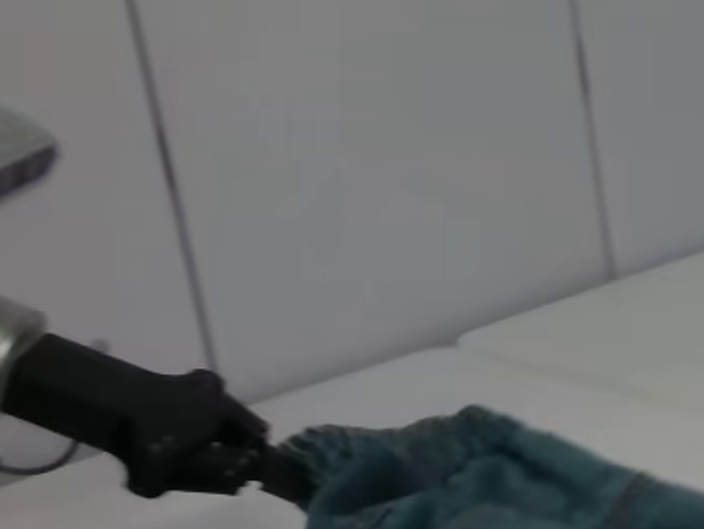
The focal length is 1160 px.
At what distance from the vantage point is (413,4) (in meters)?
0.909

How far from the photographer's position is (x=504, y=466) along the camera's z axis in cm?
56.5

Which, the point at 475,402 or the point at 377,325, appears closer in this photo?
the point at 475,402

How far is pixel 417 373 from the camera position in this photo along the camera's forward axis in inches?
34.85

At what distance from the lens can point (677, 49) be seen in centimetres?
102.9

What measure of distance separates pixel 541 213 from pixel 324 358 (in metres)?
0.228

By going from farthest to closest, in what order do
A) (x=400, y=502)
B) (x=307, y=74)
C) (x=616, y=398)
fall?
(x=307, y=74), (x=616, y=398), (x=400, y=502)

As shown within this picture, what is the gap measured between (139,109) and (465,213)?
0.281 meters

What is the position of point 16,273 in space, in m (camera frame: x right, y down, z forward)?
(-0.224, 0.006, 0.806)

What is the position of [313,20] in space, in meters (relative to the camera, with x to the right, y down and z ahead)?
(-0.029, -0.182, 0.874)

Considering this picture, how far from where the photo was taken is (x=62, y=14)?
0.796 meters

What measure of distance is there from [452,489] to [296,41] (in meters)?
0.422

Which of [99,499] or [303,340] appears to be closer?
[99,499]

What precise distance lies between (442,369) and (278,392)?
127 millimetres

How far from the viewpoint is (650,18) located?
1011 mm

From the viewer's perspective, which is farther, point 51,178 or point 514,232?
point 514,232

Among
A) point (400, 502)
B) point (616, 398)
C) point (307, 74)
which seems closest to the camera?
point (400, 502)

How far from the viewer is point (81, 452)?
84.2cm

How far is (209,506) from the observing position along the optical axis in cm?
69.6

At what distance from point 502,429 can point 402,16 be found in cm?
42.5

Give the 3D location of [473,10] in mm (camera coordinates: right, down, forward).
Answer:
(98, -204, 933)

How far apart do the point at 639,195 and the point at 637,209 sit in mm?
12

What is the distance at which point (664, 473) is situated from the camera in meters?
0.605
